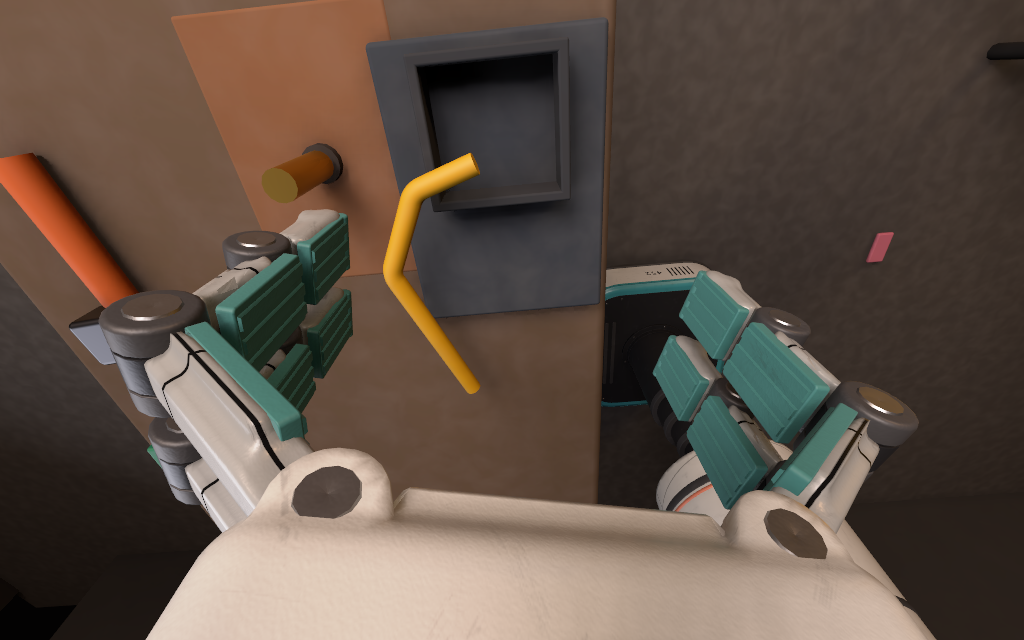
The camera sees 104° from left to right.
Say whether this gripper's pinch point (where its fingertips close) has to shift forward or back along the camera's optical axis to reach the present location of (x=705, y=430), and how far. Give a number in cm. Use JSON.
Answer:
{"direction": "back", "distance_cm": 2.2}

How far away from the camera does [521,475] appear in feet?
1.89

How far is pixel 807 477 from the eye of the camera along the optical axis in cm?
6.7

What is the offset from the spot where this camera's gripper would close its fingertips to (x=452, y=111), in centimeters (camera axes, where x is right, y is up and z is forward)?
(-5.0, 15.8, 17.0)

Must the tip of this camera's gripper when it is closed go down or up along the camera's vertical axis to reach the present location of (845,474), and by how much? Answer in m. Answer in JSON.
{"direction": "down", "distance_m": 0.035}

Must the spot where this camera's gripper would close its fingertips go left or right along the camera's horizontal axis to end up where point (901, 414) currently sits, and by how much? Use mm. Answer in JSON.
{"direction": "right", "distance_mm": 79}

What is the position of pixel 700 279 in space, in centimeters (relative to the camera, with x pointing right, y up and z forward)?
(6.6, 1.4, 14.0)

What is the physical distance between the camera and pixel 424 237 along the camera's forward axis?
373mm

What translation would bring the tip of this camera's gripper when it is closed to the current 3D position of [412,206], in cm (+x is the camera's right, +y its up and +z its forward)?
(-7.5, 7.6, 14.4)

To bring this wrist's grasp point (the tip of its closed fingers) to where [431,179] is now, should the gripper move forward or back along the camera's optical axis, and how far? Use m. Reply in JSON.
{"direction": "forward", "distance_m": 0.135}

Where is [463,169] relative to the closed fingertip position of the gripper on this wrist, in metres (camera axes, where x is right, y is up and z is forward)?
(-0.036, 0.098, 0.131)

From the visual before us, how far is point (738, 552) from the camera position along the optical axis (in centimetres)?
5.1

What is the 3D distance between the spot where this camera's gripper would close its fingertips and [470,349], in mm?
314

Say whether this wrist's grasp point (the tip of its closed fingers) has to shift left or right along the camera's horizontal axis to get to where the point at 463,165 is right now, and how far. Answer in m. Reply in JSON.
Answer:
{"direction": "left", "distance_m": 0.036}

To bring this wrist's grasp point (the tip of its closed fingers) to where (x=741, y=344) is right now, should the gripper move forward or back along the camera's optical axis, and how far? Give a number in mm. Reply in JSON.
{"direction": "back", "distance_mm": 32}

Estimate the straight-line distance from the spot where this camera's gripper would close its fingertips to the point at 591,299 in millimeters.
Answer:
274

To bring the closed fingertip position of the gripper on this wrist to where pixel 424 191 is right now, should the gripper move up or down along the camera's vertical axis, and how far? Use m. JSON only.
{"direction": "up", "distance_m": 0.085}

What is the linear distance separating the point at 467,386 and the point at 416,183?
203 mm
